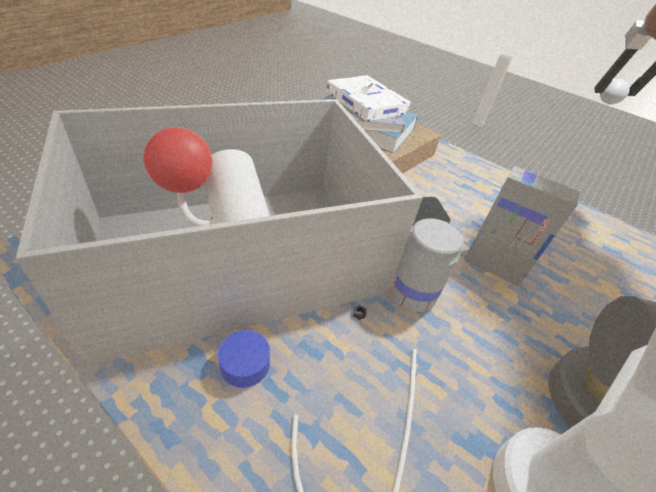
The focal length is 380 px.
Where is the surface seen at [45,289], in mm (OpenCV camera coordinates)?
(-244, 38, 324)

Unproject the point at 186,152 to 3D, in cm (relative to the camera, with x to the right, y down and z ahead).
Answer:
(-15.5, -10.3, 41.1)

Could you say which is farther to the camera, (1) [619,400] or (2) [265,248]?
(2) [265,248]

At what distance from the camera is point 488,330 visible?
0.512 meters

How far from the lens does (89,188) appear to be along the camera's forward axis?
1.764 feet

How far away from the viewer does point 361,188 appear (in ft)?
1.800

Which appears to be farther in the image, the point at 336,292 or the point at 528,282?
the point at 528,282

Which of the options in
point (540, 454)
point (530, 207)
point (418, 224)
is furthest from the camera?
point (530, 207)

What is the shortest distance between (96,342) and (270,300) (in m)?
0.185

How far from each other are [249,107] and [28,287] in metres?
0.373

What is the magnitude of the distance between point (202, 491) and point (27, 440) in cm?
116.2

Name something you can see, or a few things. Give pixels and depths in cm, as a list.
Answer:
- mug [230,191]: 45.2 cm
- ball [615,91]: 61.1 cm
- box [521,224]: 52.4 cm

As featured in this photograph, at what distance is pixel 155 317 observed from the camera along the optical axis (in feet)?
1.306

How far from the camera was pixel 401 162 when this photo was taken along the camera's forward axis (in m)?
0.741

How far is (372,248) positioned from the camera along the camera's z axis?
454 mm

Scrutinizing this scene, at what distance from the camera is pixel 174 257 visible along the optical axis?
0.352 meters

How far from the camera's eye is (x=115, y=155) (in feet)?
1.704

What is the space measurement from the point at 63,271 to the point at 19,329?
1.412 metres
